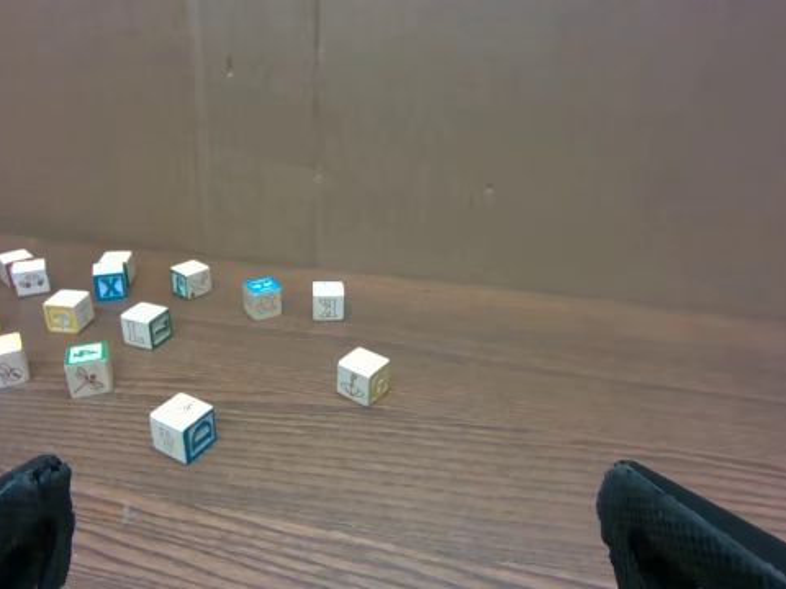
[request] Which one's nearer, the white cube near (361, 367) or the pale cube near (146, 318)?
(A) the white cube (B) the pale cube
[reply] A
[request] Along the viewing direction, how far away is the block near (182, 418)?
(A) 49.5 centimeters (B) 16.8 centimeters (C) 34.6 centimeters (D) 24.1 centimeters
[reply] C
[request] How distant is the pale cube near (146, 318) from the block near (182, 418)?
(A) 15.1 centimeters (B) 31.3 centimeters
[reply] A
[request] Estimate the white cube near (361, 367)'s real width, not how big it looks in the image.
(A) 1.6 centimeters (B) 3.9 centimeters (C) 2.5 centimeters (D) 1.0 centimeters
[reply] B
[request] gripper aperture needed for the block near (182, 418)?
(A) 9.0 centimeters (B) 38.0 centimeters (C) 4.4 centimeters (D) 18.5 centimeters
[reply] C
